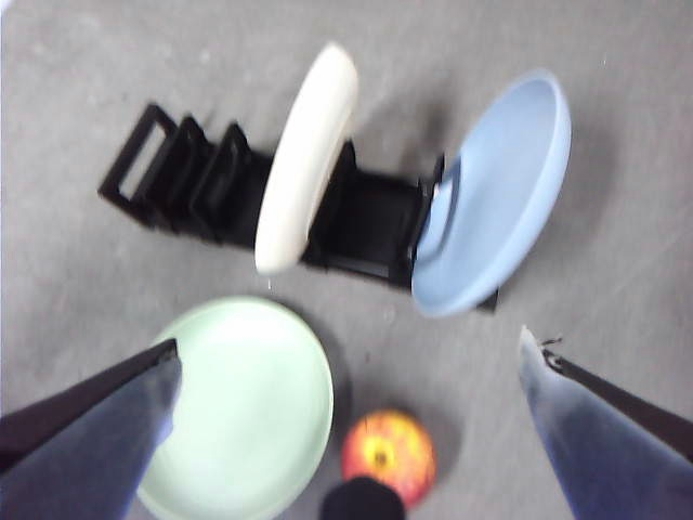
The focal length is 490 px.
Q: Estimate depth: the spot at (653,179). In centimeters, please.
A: Approx. 45.5 centimeters.
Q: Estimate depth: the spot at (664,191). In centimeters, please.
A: Approx. 44.8 centimeters.
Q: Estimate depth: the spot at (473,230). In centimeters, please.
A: Approx. 41.9 centimeters.
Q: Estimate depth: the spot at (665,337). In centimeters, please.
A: Approx. 40.1 centimeters.
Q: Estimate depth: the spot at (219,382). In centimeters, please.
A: Approx. 46.9 centimeters.
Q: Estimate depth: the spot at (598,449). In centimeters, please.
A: Approx. 9.8 centimeters.
